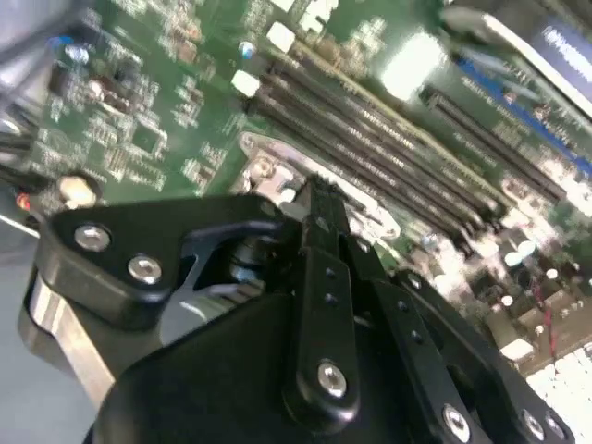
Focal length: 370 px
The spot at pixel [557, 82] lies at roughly 10cm from the camera.
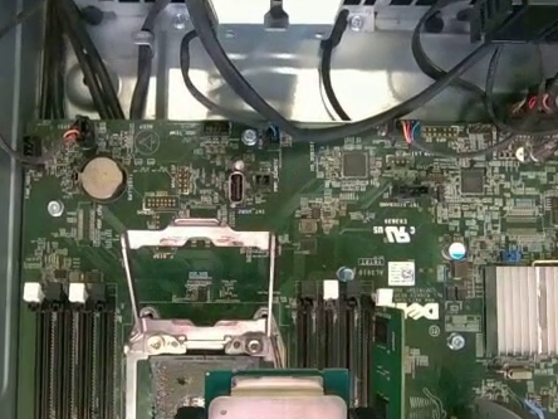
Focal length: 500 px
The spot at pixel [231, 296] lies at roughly 24cm from the camera.
